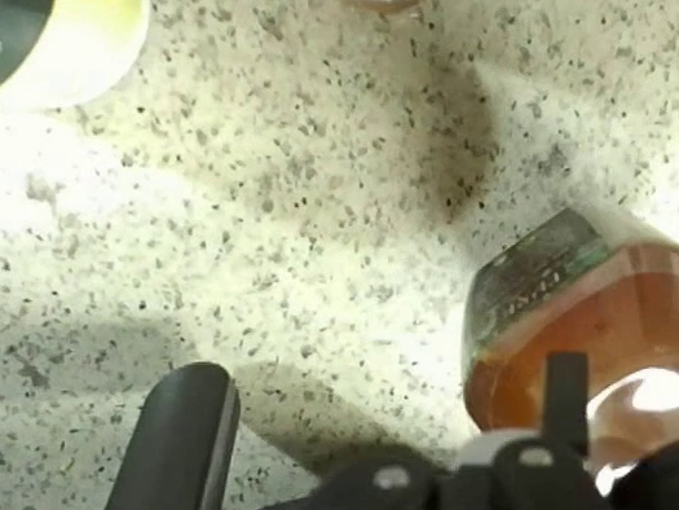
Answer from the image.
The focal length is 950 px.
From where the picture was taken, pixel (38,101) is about 346 mm away.
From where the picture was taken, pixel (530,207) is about 388 mm away.
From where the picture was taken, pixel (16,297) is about 408 mm away.
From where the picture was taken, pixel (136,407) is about 413 mm away.
